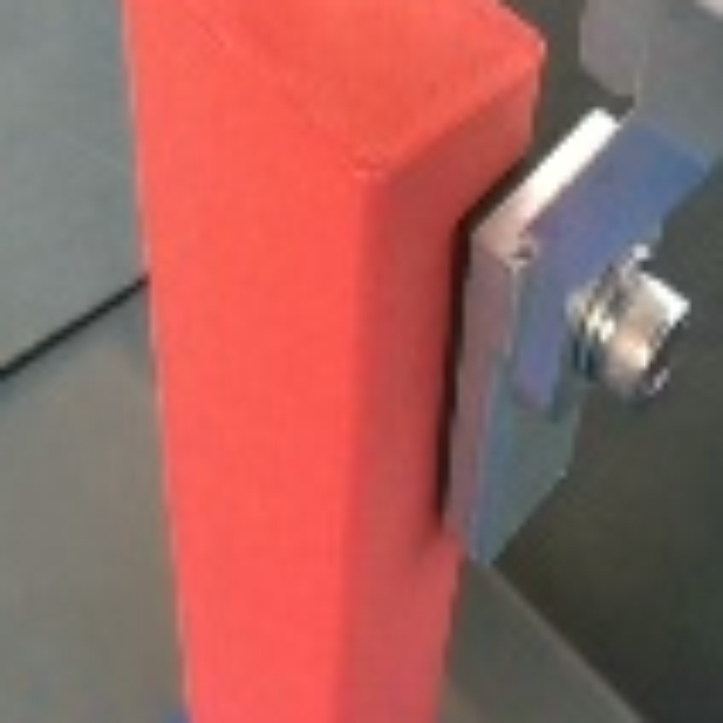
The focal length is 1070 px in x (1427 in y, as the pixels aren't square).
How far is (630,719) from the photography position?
11.77 inches

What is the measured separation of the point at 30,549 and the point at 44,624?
0.025 metres

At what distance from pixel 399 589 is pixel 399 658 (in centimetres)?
1.4

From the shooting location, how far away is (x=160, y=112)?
0.403 feet

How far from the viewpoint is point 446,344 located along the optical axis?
121mm

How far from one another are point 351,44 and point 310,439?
3.4cm

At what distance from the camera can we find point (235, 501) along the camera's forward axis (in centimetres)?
14.4

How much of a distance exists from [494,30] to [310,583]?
0.057 m

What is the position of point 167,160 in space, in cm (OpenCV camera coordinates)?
(-2.2, -1.7, 12.5)

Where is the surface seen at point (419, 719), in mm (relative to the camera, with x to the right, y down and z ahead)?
(9, 43, 168)

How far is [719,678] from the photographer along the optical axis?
28.0 centimetres

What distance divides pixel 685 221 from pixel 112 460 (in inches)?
7.59

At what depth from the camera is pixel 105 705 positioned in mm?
301

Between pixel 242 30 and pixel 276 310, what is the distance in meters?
0.023

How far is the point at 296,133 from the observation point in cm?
10.6

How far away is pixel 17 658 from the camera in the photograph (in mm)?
311

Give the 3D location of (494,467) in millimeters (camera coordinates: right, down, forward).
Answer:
(15, 9, 125)

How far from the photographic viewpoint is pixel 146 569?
13.05 inches
